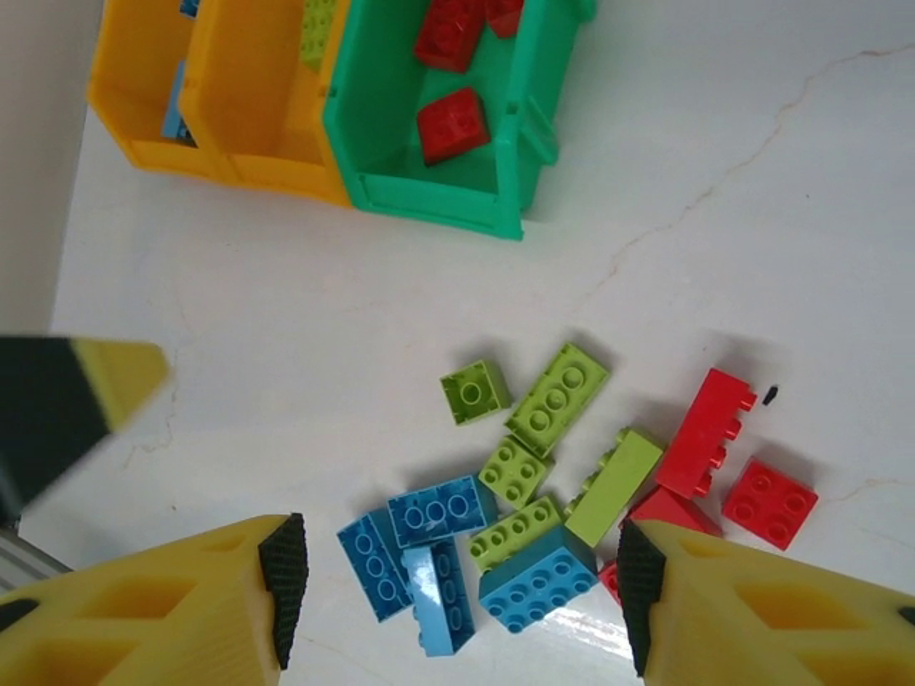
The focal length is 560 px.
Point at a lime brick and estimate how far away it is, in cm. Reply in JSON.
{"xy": [522, 528], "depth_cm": 33.2}
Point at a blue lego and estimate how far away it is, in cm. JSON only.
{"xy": [554, 570], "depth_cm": 30.0}
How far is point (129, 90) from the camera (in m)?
0.448
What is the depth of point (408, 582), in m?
0.348
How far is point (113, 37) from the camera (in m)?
0.429
